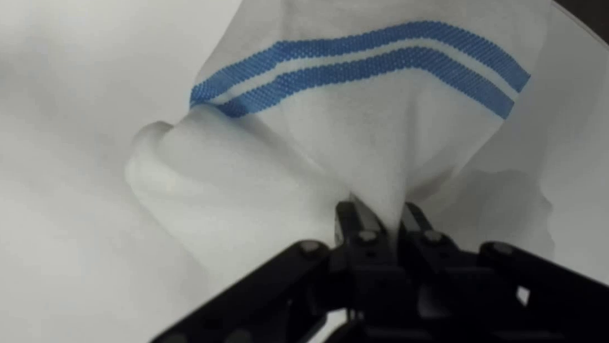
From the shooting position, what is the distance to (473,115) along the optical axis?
0.188 m

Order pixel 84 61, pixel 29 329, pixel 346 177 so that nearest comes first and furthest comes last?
pixel 346 177
pixel 84 61
pixel 29 329

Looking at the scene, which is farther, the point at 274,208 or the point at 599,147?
the point at 599,147

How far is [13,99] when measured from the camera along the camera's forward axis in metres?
0.362

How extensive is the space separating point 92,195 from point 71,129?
0.063m

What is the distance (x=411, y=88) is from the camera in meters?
0.175

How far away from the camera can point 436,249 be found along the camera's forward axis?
12.4 cm

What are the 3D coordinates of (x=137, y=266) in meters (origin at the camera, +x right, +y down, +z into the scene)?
(-0.163, 0.092, 0.396)

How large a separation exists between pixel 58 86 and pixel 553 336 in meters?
0.391

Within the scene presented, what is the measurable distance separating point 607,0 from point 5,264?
3.715ft

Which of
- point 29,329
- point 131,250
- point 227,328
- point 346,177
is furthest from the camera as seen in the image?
point 29,329

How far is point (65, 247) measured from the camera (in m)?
0.404

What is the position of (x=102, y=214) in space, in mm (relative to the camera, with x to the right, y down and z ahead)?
(-191, 41, 384)

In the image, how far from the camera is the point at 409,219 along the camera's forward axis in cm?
14.5

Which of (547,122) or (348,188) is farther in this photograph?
(547,122)

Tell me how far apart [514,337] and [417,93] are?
11.7cm

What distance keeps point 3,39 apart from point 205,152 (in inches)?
11.21

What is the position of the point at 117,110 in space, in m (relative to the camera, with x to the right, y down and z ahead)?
(-0.160, -0.052, 0.347)

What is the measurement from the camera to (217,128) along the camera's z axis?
18.8 centimetres

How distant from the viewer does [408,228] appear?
139mm

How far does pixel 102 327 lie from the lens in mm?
430

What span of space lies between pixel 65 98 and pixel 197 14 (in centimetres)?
14.5

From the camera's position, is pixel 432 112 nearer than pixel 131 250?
Yes
